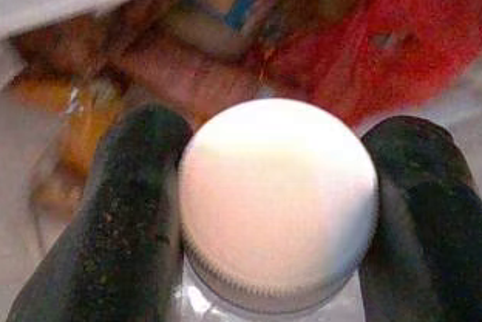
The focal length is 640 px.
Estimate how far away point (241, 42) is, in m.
0.45
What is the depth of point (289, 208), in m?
0.08
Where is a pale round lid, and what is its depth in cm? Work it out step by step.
Position in the image: (275, 177)
Endpoints: (278, 99), (278, 311)
Size in the image = 311 - 99 = 212 px
Actual size ≈ 2.9 cm
Depth = focal length * actual size / size in the image = 640 * 2.9 / 212 = 8.8 cm
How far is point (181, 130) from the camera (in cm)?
9.3
